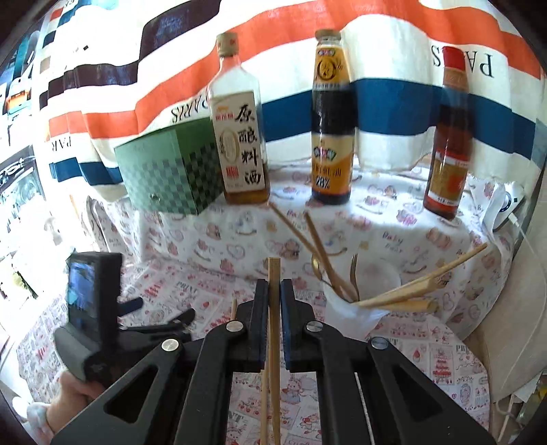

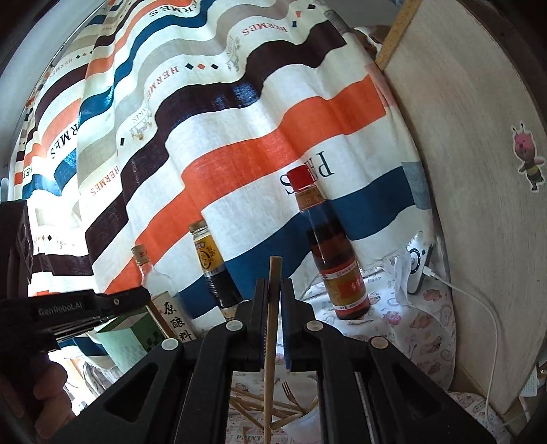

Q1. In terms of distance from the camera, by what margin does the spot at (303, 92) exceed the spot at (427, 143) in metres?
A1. Roughly 0.053 m.

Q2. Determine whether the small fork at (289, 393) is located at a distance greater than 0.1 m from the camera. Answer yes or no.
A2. Yes.

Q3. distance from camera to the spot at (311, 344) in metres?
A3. Roughly 0.075 m.

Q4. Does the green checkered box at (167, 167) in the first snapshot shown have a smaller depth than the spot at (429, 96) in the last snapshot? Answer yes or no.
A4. No.

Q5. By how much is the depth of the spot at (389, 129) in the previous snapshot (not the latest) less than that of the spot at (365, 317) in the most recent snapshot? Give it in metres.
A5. 0.109 m.

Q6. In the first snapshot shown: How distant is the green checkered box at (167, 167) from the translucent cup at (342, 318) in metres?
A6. Roughly 0.303 m.

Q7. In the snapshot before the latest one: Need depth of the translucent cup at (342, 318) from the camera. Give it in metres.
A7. Roughly 0.221 m.

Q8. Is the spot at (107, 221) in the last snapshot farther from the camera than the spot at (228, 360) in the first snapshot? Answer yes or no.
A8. Yes.

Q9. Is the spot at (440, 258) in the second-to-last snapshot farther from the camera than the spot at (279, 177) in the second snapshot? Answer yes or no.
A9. No.

